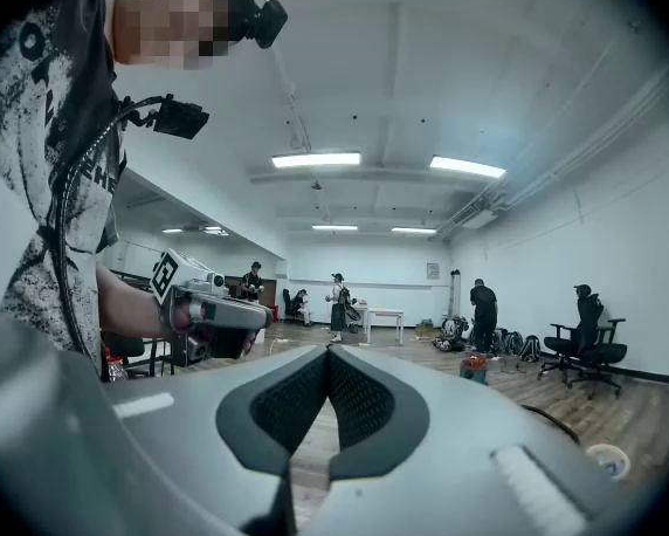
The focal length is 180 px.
[request] how far away is point (303, 259) from the camera in this shot
[reply] About 18.7 ft
[request] What's the as-the-crow-flies distance from point (326, 234) to point (214, 252)?
[reply] About 12.2 ft
[request] Distance of point (214, 252) from the lens?
[reply] About 16.4 ft
[request] What's the distance to point (202, 240) from the camera position?
[reply] About 16.3 ft
[request] How far does point (373, 206) lie from the point of view of this shot?
[reply] About 14.5 ft
